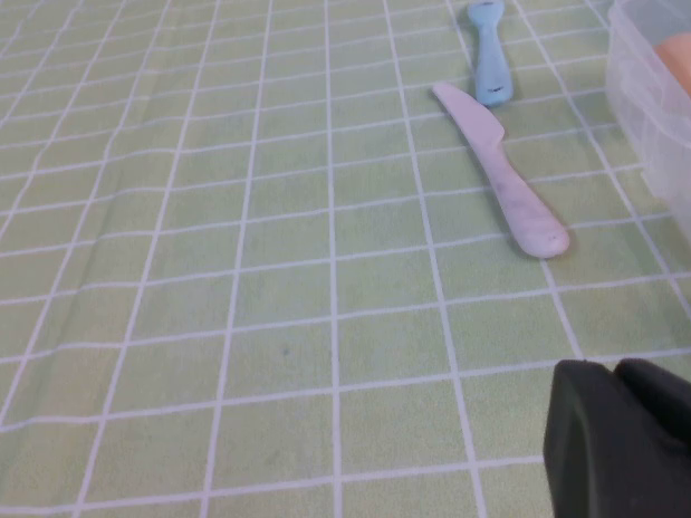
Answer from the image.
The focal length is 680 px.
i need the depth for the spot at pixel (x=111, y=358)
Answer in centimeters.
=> 30.3 cm
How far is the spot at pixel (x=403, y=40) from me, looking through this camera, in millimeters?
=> 501 mm
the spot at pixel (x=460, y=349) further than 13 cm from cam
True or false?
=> true
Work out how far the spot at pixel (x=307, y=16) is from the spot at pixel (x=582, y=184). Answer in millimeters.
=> 312 mm
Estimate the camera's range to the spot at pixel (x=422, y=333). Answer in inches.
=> 11.2 in
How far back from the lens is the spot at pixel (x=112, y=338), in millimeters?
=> 313 mm
